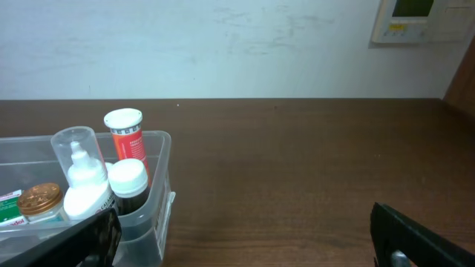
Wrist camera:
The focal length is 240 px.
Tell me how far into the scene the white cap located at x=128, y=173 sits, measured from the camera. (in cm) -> 20.2
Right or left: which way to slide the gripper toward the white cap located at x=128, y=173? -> left
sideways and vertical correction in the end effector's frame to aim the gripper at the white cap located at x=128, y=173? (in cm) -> 9.1 to the left; 4.4 down
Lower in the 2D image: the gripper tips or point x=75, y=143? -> the gripper tips
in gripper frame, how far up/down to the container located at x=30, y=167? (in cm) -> 9.3 down
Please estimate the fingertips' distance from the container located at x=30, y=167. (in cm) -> 32.8
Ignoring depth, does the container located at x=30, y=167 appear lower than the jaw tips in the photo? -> no
